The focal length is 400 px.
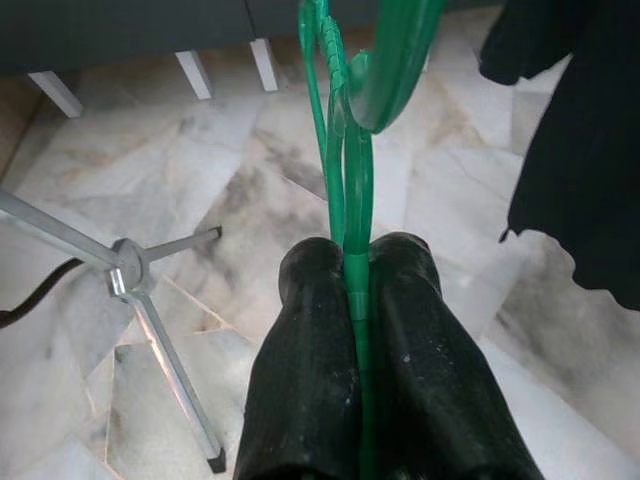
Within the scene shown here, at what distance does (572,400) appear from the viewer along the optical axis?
2.119 feet

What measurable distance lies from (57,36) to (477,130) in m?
0.97

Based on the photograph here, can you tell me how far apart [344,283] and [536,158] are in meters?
0.54

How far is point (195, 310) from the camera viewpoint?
82.8cm

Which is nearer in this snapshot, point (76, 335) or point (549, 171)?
point (549, 171)

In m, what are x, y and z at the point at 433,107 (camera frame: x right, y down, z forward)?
(0.283, -0.334, 0.984)

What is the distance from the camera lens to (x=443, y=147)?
0.92 metres

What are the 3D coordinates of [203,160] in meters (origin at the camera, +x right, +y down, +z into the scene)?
(-0.297, -0.210, 1.023)

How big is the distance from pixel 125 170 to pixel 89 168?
0.357 feet

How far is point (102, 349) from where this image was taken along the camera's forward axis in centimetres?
86.1

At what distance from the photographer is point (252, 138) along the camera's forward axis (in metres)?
1.03

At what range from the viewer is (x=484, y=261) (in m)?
0.79

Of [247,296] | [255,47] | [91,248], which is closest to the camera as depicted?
[91,248]

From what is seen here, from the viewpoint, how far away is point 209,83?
113.1 cm

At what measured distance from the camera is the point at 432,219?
2.757 ft

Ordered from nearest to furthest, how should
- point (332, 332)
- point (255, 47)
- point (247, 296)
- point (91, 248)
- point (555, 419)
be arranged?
1. point (332, 332)
2. point (91, 248)
3. point (555, 419)
4. point (247, 296)
5. point (255, 47)

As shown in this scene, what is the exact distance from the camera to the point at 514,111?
0.95 meters

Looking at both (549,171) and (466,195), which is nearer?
(549,171)

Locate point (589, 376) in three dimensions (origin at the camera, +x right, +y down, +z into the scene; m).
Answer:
(0.453, 0.225, 0.660)

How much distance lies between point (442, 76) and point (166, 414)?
3.337ft

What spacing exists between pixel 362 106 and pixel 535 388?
74.3cm

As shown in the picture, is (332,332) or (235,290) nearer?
(332,332)

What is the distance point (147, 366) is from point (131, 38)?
711mm
